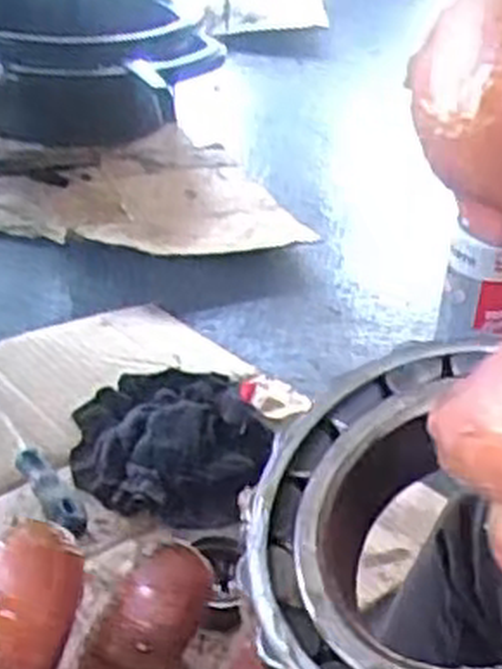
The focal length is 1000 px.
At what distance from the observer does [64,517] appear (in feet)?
2.493

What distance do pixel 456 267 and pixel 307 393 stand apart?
0.202 m

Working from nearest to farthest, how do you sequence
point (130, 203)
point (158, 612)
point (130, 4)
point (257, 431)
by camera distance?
point (158, 612) < point (257, 431) < point (130, 203) < point (130, 4)

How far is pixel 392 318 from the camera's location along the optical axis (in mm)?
1095

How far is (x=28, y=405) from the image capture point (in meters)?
0.906

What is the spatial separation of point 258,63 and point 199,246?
680mm

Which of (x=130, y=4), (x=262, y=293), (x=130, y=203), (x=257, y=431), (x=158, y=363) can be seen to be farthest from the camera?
(x=130, y=4)

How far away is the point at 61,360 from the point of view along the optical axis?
0.957 metres

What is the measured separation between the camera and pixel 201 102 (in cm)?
162.1

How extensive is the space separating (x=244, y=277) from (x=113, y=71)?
1.115 ft

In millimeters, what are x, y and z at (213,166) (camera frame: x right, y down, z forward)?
(-45, -213, 1390)

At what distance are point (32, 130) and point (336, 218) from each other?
41.9cm

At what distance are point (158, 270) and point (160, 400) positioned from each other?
0.240 metres

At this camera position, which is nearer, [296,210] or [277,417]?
[277,417]

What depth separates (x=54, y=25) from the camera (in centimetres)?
153.9

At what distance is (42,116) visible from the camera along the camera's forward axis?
4.568ft

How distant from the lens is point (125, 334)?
0.998 meters

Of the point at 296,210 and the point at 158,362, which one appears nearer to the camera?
the point at 158,362

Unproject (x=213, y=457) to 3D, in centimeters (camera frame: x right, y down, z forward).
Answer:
(-3.1, 10.1, 82.6)

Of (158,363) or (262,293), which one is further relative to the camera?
(262,293)

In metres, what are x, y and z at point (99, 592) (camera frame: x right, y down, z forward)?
(-0.111, 0.187, 0.725)

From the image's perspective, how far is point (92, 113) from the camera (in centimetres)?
136.2

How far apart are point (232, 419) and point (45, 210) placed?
0.482 metres
